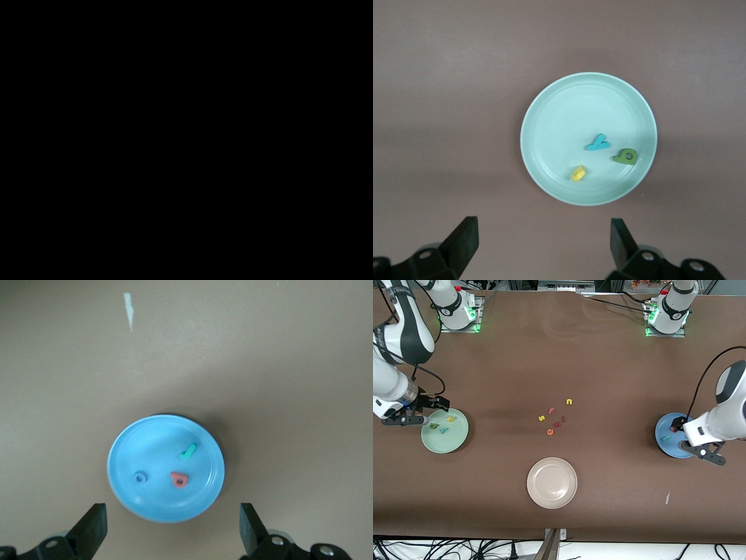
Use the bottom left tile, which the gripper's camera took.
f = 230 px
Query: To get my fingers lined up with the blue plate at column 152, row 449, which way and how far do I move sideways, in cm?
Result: Best guess: 5.2 centimetres left.
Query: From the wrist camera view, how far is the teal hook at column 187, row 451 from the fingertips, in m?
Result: 0.219 metres in a straight line.
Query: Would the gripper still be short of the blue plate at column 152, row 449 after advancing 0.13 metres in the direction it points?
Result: yes
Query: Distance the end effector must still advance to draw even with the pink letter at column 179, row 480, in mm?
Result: 233 millimetres forward.
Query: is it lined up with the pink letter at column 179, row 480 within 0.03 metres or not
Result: no
